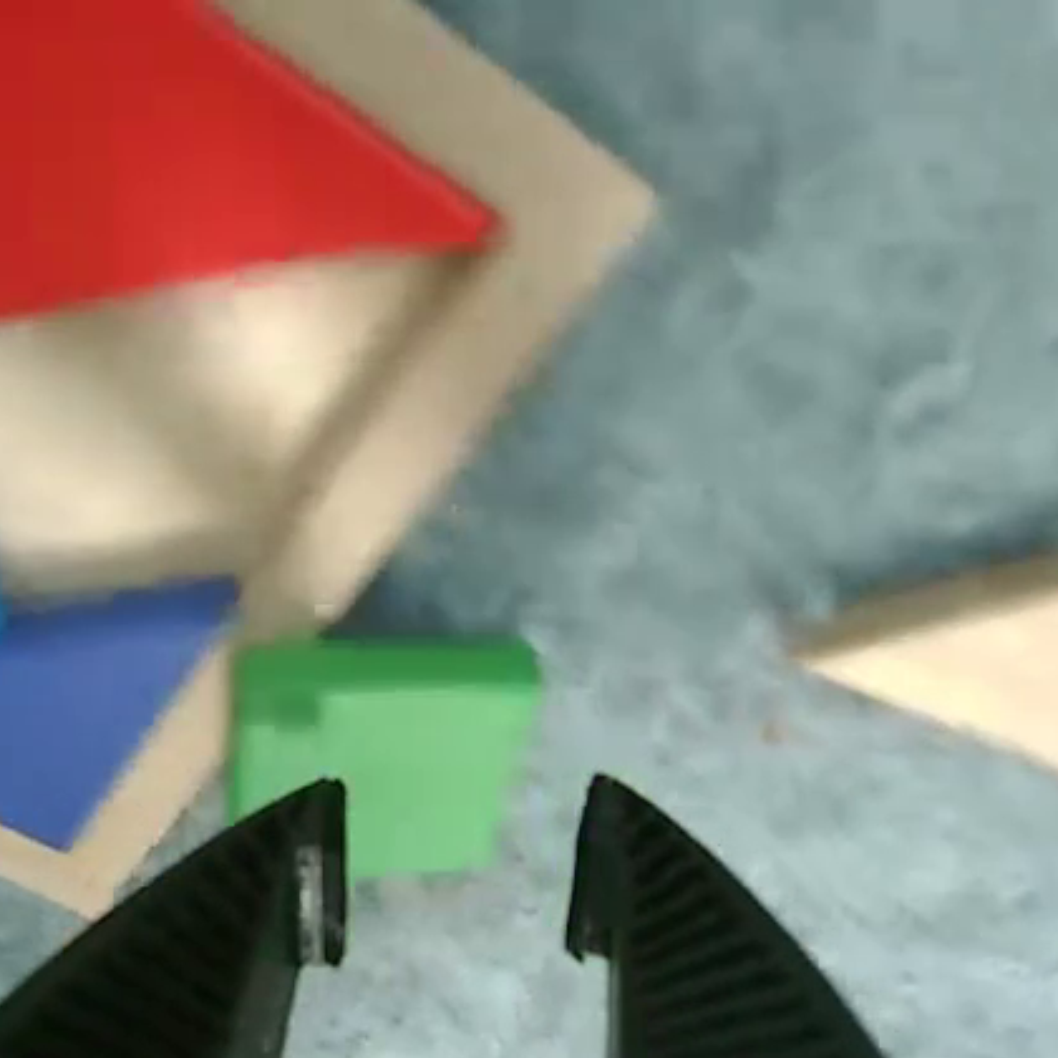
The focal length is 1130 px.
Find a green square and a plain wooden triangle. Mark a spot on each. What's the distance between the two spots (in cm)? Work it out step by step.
Green square: pixel (381, 744), depth ~ 13.1 cm
Plain wooden triangle: pixel (991, 671), depth ~ 12.8 cm
Offset in the image plane ~ 6.9 cm
Depth offset = 13.1 - 12.8 = 0.3 cm
Straight-line distance = sqrt(offset in the image plane**2 + depth offset**2) = sqrt(6.9**2 + 0.3**2) = 6.9 cm
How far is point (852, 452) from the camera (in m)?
0.12
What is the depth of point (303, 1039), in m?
0.18
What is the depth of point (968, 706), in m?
0.13
